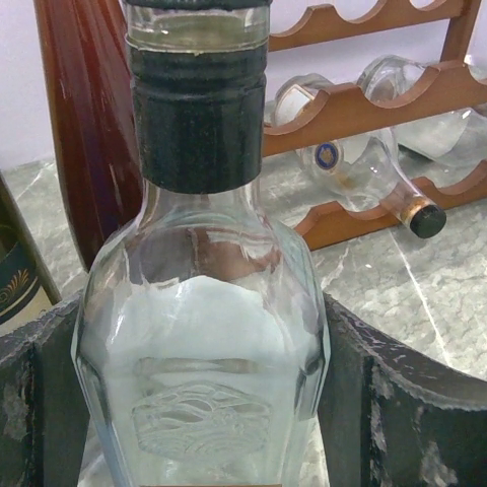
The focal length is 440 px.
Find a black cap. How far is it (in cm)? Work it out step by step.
Pixel: (428, 218)
Opposite edges: (416, 234), (441, 209)
Span in the image = sqrt((441 - 416)^2 + (234 - 209)^2) = 35 px
Physical span: about 2.8 cm
Distance = focal length * physical span / span in the image = 440 * 2.8 / 35 = 35.2 cm
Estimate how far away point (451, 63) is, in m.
0.343
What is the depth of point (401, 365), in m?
0.083
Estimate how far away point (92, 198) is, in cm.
22.2
